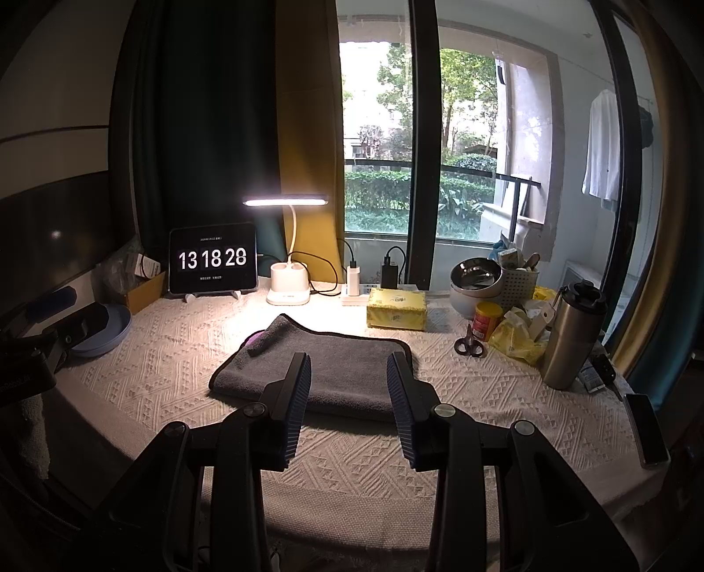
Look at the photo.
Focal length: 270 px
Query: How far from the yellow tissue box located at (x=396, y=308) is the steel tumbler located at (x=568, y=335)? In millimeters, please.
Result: 327
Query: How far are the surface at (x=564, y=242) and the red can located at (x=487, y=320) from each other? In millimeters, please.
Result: 2226
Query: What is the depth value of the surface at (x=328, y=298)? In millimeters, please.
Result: 672
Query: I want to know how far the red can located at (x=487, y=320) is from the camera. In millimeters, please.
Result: 472
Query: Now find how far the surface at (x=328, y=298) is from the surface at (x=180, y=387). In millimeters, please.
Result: 410
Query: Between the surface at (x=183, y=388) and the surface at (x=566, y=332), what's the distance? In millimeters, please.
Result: 607
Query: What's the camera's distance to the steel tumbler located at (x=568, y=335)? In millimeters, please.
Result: 308
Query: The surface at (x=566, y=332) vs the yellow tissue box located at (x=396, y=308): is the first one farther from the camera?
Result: no
